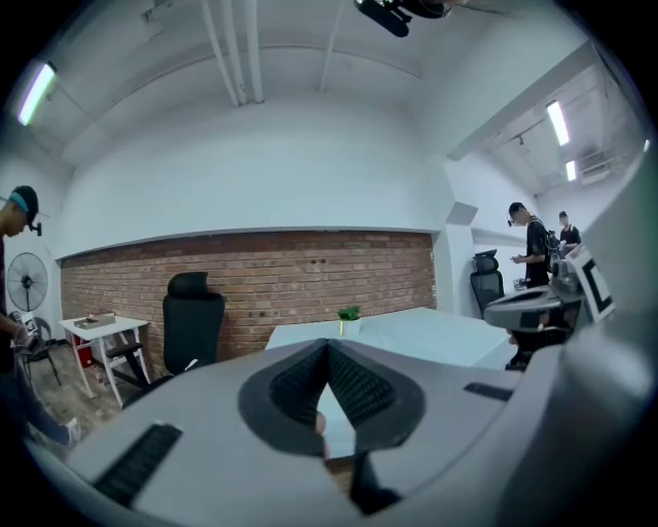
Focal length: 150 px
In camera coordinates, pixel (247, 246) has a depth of 40.4 inches.
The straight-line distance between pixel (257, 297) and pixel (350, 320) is 25.6 inches.
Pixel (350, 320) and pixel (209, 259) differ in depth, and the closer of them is pixel (350, 320).
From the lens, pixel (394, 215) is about 44.3 inches away.
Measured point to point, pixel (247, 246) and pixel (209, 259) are 12.1 inches apart.
